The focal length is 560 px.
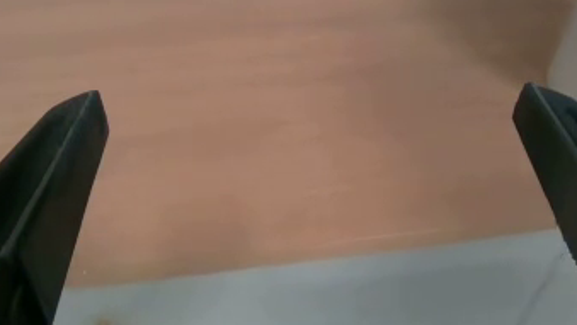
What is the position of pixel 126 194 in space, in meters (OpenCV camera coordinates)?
(-0.098, 0.019, 0.336)

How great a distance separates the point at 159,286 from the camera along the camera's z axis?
32.1 centimetres

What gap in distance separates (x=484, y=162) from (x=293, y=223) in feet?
0.43

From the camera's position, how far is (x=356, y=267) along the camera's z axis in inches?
13.63

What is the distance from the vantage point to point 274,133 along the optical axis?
0.37m

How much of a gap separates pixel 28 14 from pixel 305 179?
298mm

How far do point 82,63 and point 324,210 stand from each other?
0.737 feet

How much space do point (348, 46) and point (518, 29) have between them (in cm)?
14.6

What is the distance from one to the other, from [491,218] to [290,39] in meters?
0.21

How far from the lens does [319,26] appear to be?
45.6 cm

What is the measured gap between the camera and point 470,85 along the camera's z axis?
1.337 ft

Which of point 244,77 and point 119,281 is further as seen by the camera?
point 244,77

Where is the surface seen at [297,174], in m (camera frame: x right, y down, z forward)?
(0.005, 0.007, 0.349)

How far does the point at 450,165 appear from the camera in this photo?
35.4 centimetres

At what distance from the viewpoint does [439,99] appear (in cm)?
39.7

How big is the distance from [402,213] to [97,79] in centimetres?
24.0

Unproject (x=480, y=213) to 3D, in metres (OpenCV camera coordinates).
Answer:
(0.112, 0.030, 0.330)

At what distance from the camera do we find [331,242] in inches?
12.51

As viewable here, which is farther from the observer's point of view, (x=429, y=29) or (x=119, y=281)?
(x=429, y=29)

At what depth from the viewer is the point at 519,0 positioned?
491mm

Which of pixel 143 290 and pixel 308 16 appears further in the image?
pixel 308 16
